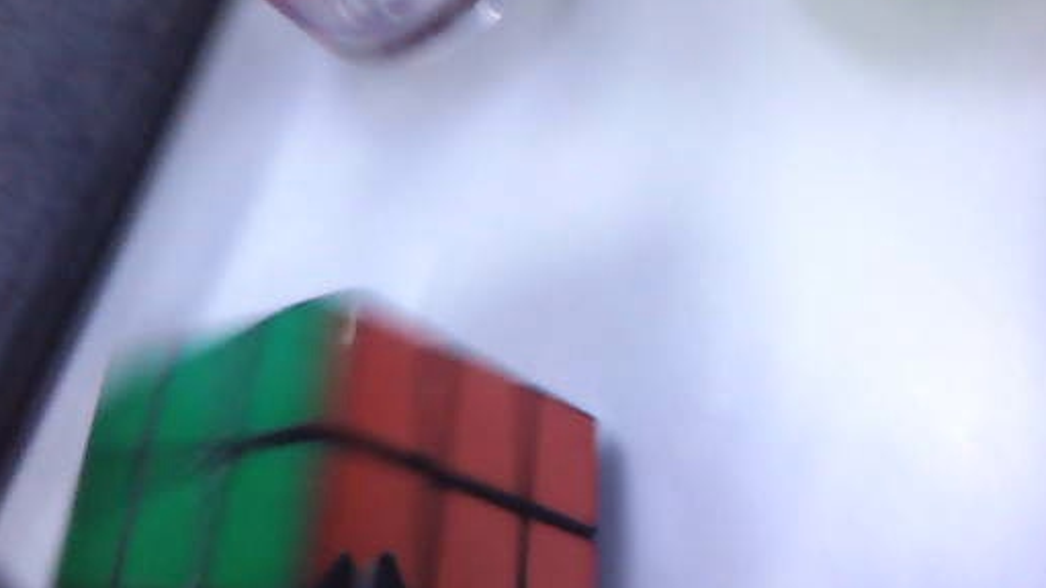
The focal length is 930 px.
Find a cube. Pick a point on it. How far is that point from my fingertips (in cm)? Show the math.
Where the fingertips would meet: pixel (362, 573), depth ≈ 9.6 cm
Cube: pixel (295, 447), depth ≈ 11.0 cm
Ahead = object depth - fingertip depth = 11.0 - 9.6 = 1.4 cm
Right of the fingertips ≈ -0.9 cm
Down from the fingertips ≈ -0.9 cm
Distance = sqrt(ahead^2 + right^2 + down^2) = sqrt(1.4^2 + (-0.9)^2 + (-0.9)^2) = 1.9 cm
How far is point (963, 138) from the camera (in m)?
0.150
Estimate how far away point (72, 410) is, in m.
0.255
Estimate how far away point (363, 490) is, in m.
0.109
